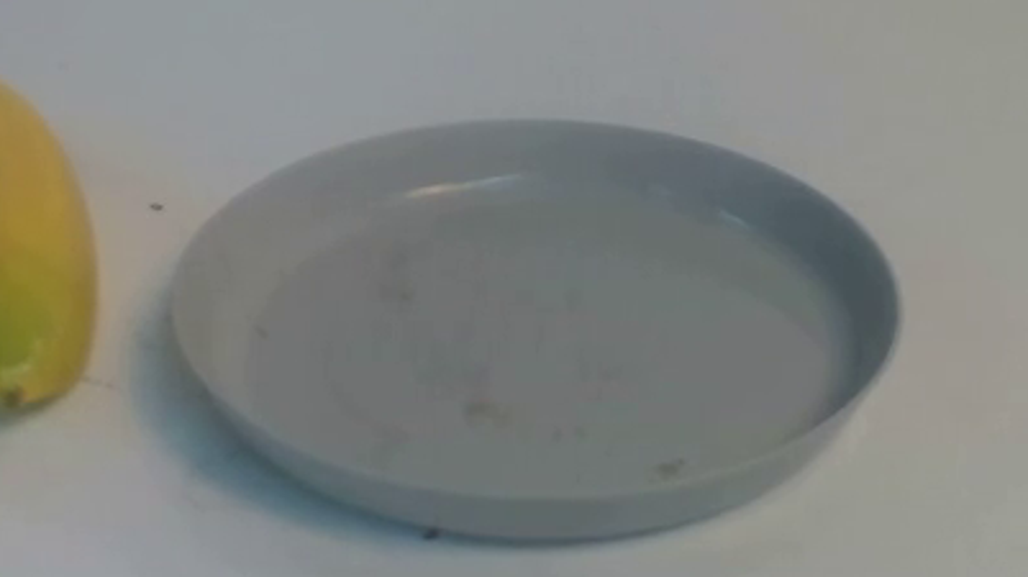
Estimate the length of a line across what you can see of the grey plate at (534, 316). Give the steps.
Real size ≈ 18.8 cm
Edge pixels: (173, 332), (895, 332)
Apparent size = 895 - 173 = 722 px
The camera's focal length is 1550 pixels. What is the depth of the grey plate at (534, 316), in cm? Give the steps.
Distance from the camera = focal length * real size / apparent size = 1550 * 18.8 / 722 = 40.4 cm
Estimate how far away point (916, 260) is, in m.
0.47
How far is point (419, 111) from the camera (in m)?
0.54
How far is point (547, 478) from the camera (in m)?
0.38
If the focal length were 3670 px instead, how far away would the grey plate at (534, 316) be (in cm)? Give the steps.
Distance from the camera = focal length * real size / apparent size = 3670 * 18.8 / 722 = 95.6 cm
